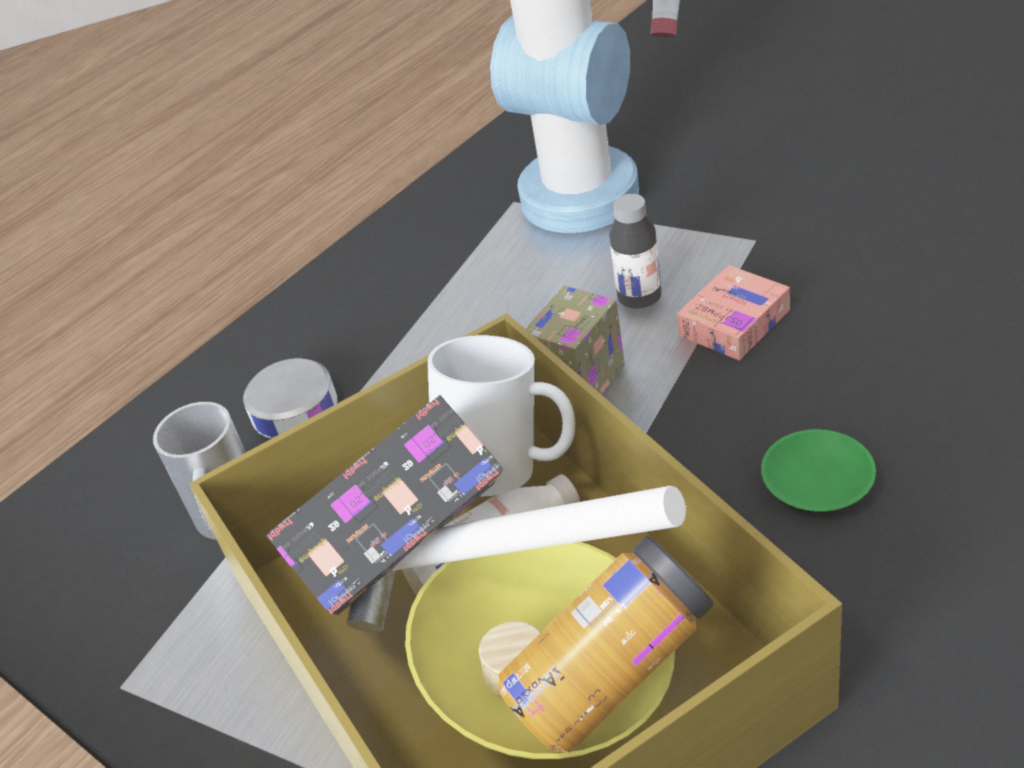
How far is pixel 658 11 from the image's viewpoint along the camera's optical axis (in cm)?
140.3

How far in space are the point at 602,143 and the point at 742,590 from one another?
1.914 ft

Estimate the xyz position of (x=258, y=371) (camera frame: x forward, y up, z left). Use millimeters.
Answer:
(1226, 13, 258)

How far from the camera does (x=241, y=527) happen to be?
98.8cm

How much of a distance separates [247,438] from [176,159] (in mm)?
2324

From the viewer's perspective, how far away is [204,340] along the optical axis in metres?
2.658

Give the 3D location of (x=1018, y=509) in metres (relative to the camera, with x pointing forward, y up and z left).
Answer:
(0.947, -0.099, -0.398)

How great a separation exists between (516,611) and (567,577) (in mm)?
45

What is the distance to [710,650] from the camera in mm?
892

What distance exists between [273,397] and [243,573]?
0.281 meters

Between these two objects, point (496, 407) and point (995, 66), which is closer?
point (496, 407)

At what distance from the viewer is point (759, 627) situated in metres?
0.879

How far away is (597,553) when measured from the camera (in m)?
0.872

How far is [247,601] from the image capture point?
100.2 cm

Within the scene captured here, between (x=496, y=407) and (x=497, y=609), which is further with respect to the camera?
(x=496, y=407)

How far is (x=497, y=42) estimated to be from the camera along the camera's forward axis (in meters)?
1.227

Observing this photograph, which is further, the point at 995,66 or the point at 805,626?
the point at 995,66

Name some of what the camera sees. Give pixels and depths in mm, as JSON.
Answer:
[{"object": "jar", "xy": [603, 646], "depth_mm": 726}, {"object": "box", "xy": [733, 312], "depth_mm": 1129}]
